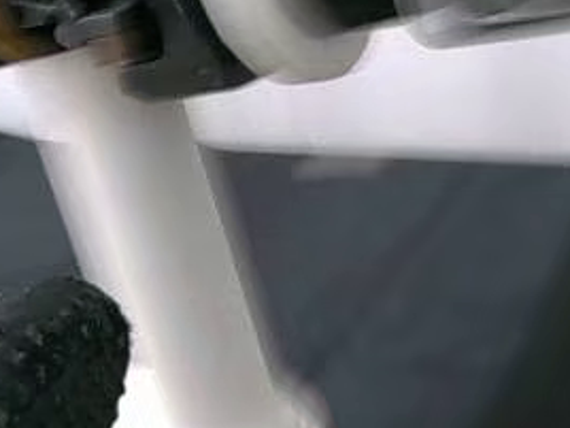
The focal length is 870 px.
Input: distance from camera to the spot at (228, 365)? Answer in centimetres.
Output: approx. 28.0 centimetres
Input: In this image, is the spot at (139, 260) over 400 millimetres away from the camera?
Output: no
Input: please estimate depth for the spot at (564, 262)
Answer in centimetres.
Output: approx. 43.8 centimetres
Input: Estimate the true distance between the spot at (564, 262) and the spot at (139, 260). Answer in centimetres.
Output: approx. 25.8 centimetres
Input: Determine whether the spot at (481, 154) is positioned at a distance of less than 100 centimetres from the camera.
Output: yes
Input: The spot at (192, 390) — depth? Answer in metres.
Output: approx. 0.278 metres
